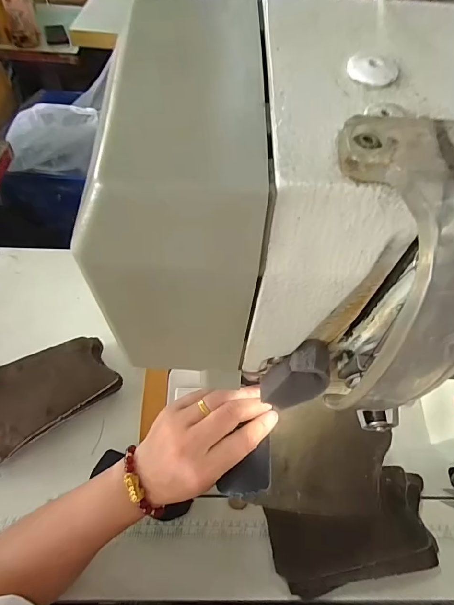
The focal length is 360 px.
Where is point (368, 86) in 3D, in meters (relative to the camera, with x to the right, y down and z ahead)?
(0.047, -0.068, 0.132)

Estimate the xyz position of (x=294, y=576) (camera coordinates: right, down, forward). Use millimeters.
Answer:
(74, 302, 352)

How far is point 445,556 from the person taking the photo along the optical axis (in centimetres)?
38.6

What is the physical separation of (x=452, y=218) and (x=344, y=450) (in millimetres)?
270

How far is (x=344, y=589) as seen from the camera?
364 mm

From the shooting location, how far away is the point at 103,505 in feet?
0.97

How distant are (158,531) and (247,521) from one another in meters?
0.11

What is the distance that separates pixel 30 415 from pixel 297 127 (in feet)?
1.51

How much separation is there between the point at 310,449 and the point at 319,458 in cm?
1.3

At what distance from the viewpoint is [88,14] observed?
1746mm

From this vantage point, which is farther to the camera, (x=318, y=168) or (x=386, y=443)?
(x=386, y=443)

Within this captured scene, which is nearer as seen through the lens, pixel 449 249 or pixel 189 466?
pixel 449 249

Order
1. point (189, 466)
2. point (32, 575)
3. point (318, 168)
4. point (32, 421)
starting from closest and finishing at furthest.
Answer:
point (318, 168)
point (189, 466)
point (32, 575)
point (32, 421)

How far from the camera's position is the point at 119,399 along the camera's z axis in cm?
49.8

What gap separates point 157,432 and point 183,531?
0.667 ft

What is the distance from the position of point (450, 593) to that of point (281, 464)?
28.7 cm

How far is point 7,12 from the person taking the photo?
148.6cm

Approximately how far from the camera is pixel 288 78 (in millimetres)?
133

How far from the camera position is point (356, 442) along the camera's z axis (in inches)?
12.99

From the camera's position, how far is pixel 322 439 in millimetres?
306

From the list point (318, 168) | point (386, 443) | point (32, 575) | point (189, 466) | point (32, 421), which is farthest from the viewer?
point (32, 421)

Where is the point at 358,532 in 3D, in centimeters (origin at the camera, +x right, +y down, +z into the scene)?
(14.8, 26.2, 37.1)

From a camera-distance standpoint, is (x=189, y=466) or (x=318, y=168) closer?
(x=318, y=168)
